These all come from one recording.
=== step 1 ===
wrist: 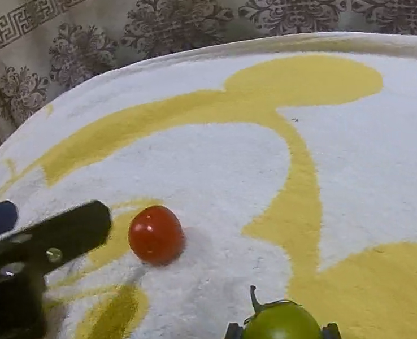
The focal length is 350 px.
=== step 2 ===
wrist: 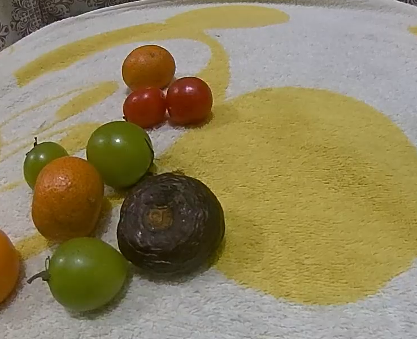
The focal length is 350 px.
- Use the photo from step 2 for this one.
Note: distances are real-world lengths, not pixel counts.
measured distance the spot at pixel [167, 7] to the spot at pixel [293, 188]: 413 millimetres
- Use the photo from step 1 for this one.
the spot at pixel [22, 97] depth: 523 millimetres
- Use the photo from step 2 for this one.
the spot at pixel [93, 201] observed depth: 142 millimetres
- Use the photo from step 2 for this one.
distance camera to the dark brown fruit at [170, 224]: 123 millimetres
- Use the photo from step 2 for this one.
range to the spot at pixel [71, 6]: 585 millimetres
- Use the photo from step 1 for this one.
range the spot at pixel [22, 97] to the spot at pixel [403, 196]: 573 millimetres
